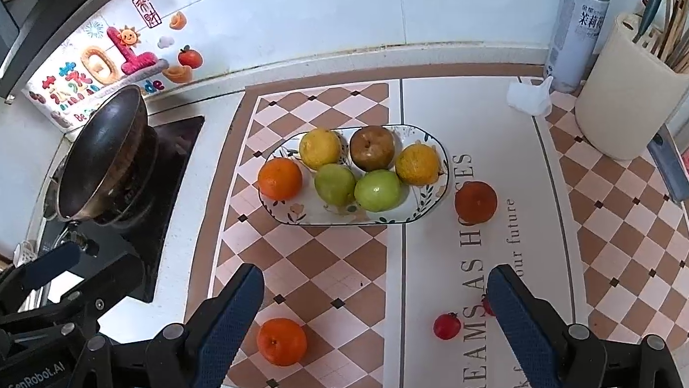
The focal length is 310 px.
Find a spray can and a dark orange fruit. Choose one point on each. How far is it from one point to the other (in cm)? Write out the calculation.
Spray can: at (577, 30), depth ≈ 36.6 cm
Dark orange fruit: at (475, 201), depth ≈ 36.2 cm
Difference across the image ≈ 33.3 cm
Depth difference = 36.6 − 36.2 = 0.4 cm
Distance = √(difference across the image² + depth difference²) = √(33.3² + 0.4²) = 33.3 cm
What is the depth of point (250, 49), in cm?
53.5
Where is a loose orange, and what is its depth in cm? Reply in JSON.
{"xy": [281, 341], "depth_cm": 31.5}
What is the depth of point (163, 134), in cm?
59.5
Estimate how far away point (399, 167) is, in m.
0.399
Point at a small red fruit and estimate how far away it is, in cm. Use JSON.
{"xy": [446, 326], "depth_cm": 32.1}
